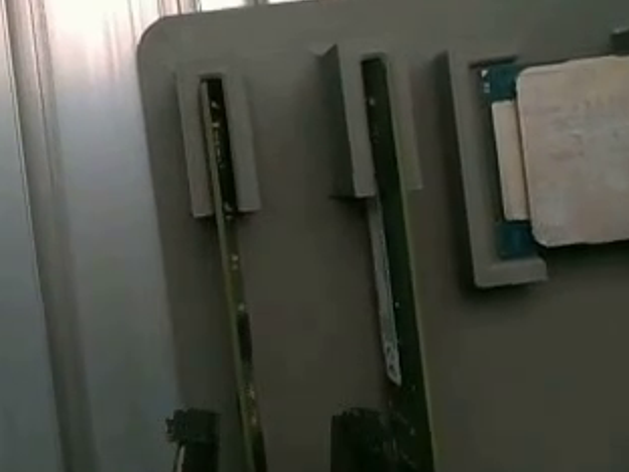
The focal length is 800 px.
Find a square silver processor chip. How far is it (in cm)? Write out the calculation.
Location: (609, 132)
Opposite edges: (599, 57), (618, 238)
Apparent size = sqrt((618 - 599)^2 + (238 - 57)^2) = 182 px
Real size ≈ 4.3 cm
Distance = focal length * real size / apparent size = 800 * 4.3 / 182 = 18.9 cm
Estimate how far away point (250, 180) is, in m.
0.175
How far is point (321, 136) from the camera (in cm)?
19.8
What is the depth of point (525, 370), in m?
0.199
